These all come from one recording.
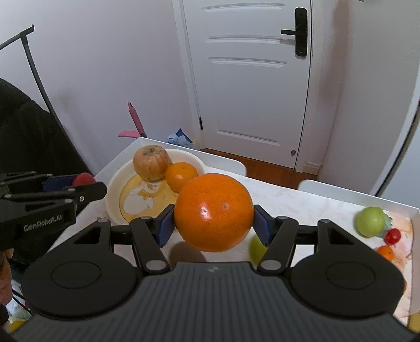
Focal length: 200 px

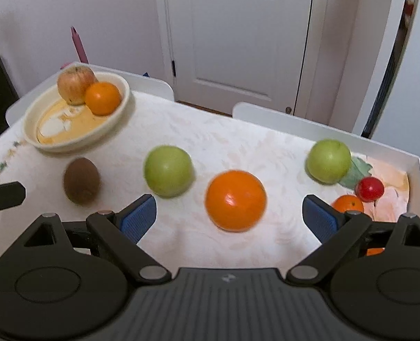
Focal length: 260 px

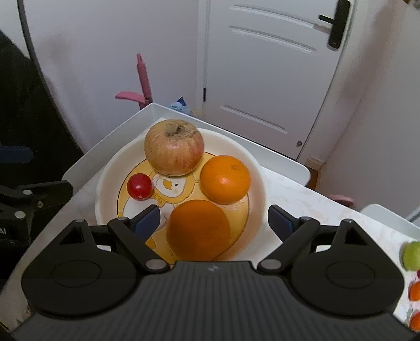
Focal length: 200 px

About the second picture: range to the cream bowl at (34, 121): 0.373 m
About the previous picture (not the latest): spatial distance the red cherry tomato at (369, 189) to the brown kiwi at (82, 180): 0.331 m
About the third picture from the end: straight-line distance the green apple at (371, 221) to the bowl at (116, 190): 0.465 m
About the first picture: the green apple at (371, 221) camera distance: 0.220 m
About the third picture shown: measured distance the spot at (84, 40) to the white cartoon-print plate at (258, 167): 0.702 m
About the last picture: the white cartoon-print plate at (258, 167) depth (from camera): 0.236 m
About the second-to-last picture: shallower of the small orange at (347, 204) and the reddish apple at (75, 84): the small orange
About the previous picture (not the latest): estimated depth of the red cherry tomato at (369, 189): 0.258 m
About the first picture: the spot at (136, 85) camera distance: 0.943 m
